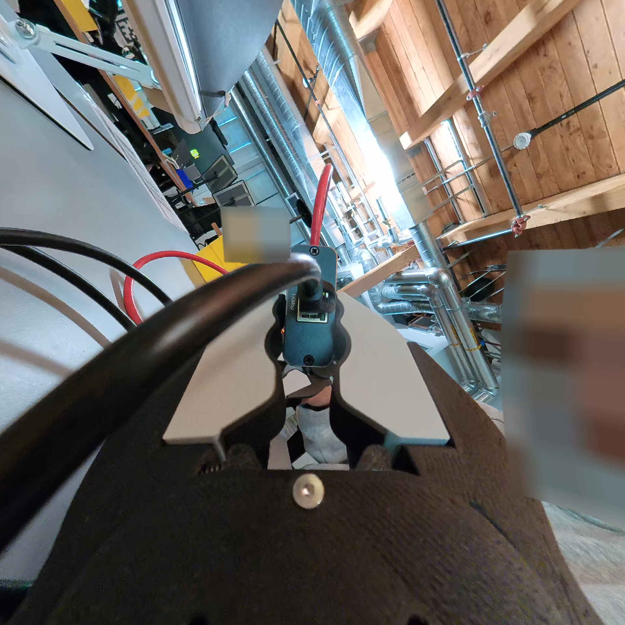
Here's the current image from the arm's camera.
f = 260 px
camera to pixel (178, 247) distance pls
Roughly 51.3 cm from the viewpoint.
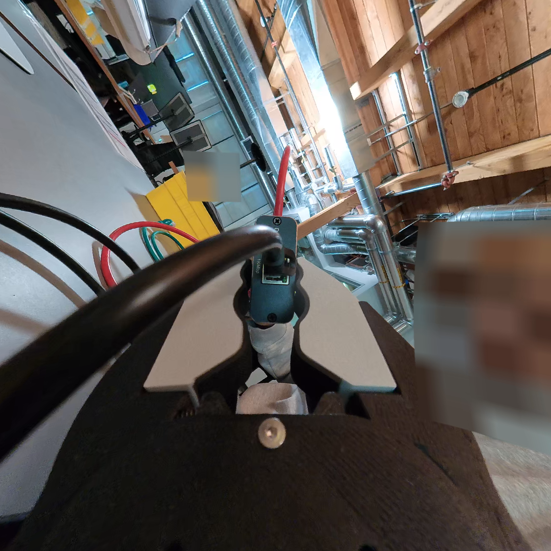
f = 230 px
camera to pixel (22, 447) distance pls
Roughly 8.0 cm from the viewpoint.
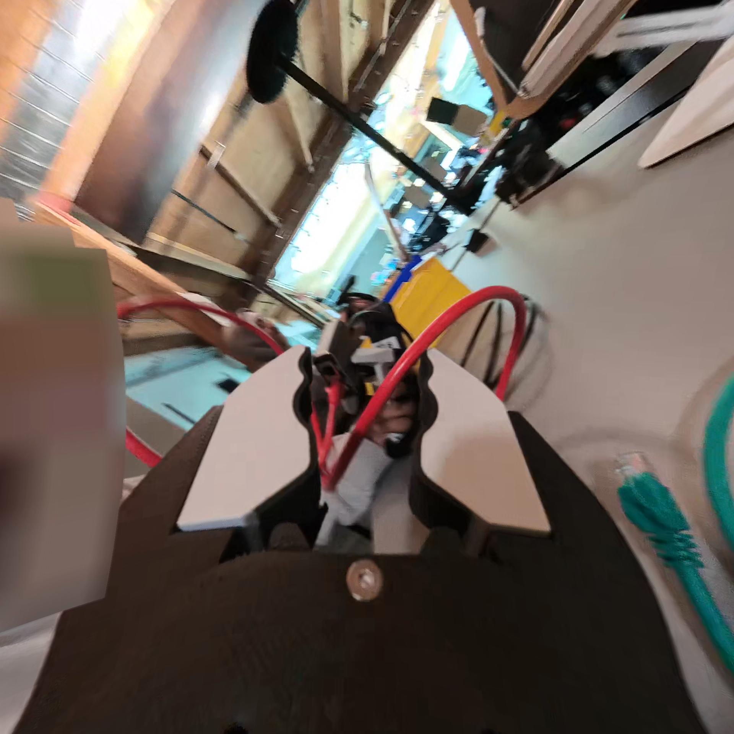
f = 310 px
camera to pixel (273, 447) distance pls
Roughly 7.9 cm from the viewpoint.
